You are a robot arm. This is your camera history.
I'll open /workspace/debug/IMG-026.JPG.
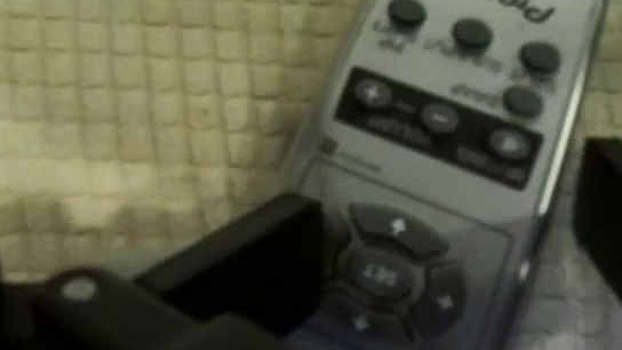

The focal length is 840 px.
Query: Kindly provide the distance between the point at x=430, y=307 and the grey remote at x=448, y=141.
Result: 1.1 in
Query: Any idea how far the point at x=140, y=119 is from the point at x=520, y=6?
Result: 2.9 in
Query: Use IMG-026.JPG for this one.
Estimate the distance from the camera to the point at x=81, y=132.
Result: 6.1 in
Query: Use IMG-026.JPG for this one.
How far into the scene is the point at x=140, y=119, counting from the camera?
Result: 6.2 in
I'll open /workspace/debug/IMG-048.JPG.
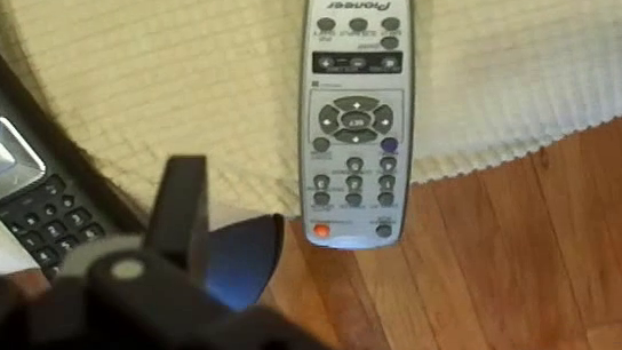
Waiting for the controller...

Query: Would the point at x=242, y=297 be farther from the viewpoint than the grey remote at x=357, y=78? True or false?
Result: true
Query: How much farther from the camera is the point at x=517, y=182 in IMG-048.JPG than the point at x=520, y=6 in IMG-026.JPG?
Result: 35.0 in
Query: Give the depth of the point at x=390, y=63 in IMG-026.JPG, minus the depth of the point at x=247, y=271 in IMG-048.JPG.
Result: -37.0 in
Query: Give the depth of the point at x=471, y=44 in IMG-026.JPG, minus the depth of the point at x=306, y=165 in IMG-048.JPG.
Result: -8.1 in
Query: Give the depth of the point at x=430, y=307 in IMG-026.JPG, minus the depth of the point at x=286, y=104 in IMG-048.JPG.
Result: -8.3 in
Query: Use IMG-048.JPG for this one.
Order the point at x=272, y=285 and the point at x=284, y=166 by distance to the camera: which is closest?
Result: the point at x=284, y=166
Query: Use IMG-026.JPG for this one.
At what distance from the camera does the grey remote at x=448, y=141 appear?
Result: 5.9 in
